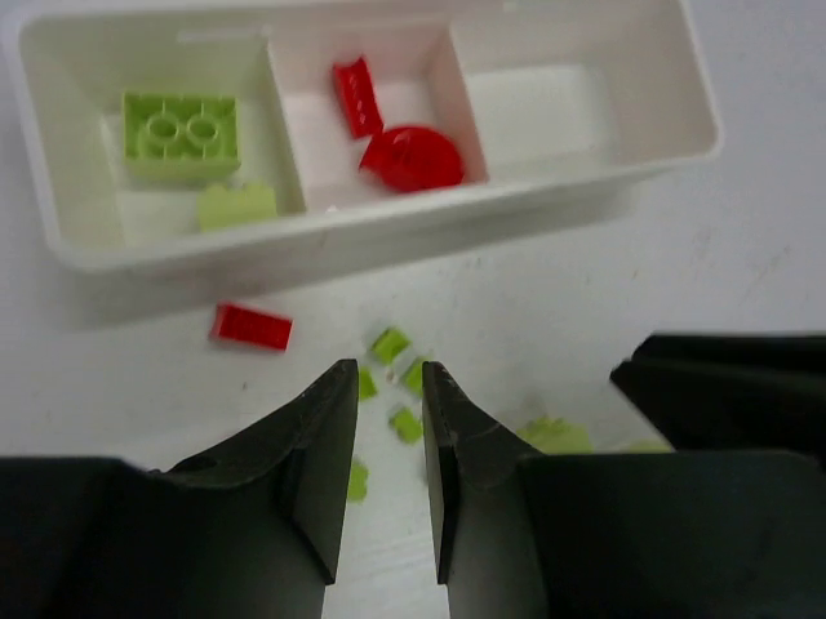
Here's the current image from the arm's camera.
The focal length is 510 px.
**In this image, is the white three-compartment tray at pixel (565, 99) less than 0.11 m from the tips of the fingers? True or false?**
False.

